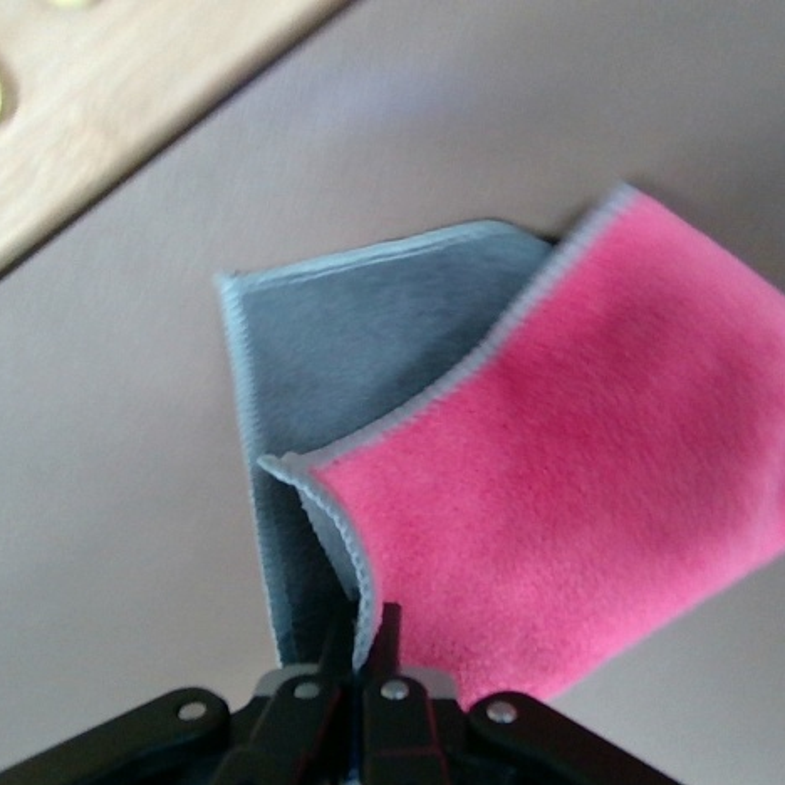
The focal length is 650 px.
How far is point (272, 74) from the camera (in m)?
0.184
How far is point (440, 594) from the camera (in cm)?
17.1
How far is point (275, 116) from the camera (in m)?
0.188
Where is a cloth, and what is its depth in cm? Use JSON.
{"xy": [653, 426], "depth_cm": 19.3}
